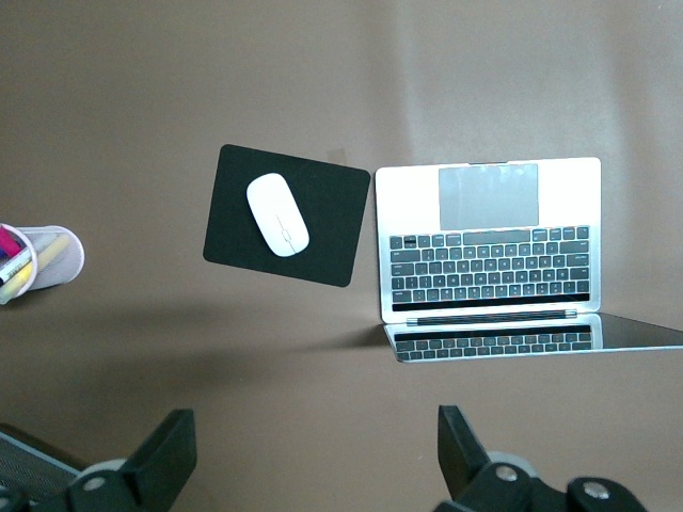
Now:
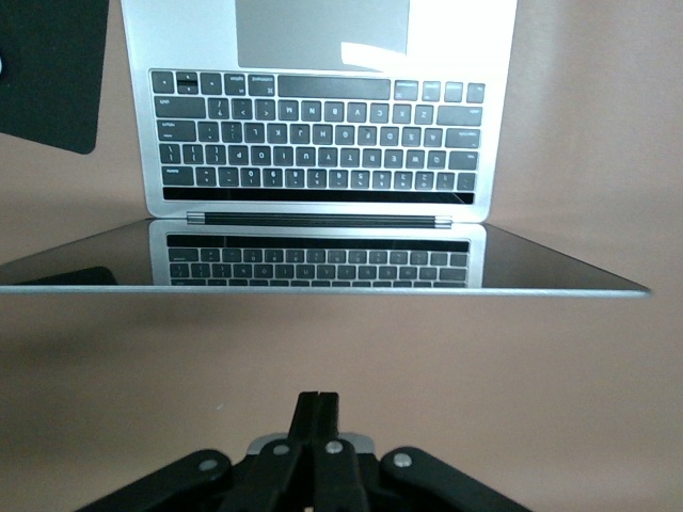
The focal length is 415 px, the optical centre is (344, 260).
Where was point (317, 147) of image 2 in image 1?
[487, 273]
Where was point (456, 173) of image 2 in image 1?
[575, 281]
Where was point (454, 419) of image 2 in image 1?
[595, 461]
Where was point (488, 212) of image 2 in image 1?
[600, 305]
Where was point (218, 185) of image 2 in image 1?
[426, 300]
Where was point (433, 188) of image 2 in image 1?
[562, 292]
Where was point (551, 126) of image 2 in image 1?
[633, 247]
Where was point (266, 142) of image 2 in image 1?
[456, 272]
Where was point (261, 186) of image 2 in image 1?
[453, 299]
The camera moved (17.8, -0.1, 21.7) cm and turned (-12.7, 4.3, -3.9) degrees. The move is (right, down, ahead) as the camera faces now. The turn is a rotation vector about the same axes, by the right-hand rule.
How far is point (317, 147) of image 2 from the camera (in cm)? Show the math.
Same point in image 1: (487, 273)
Lens distortion: small
Corrected for the turn = (487, 273) rotated by (12.7, -4.3, 3.9) degrees = (457, 190)
Shift in x = 457 - 317 = 140 px
Pixels from centre = 457 - 344 = 113 px
Depth = (focal length × move right - pixels from centre × move ahead) / shift = (415 × 17.8 - 113 × 21.7) / 140 = (7387 - 2452.1) / 140 = 4934.9 / 140 = 35.2 cm
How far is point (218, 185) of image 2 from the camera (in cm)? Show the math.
Same point in image 1: (426, 300)
Lens distortion: small
Corrected for the turn = (426, 300) rotated by (12.7, -4.3, 3.9) degrees = (394, 212)
Shift in x = 394 - 218 = 176 px
Pixels from centre = 394 - 344 = 50 px
Depth = (focal length × move right - pixels from centre × move ahead) / shift = (415 × 17.8 - 50 × 21.7) / 176 = (7387 - 1085) / 176 = 6302 / 176 = 35.8 cm
